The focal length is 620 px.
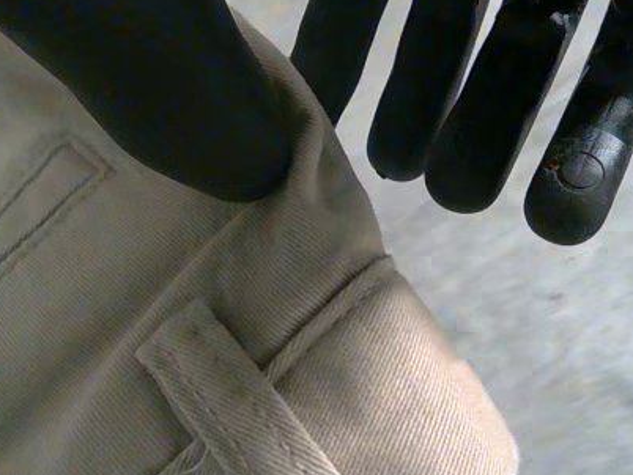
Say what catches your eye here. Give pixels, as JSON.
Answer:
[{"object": "waistband", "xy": [391, 408]}]

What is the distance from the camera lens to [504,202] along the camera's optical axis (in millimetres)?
677

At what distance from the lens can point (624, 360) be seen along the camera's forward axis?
0.602 m

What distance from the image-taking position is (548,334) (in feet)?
2.054

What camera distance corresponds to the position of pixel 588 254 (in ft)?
2.098

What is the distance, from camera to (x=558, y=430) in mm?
600

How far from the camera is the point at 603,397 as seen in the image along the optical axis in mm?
598

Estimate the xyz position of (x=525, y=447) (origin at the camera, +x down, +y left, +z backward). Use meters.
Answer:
(0.209, -0.207, -0.602)

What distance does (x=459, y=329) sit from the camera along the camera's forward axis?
2.129ft

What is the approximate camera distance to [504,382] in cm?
62.4

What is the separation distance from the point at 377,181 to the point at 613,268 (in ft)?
0.906

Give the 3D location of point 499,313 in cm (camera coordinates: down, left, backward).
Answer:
(8.1, -19.4, -64.4)
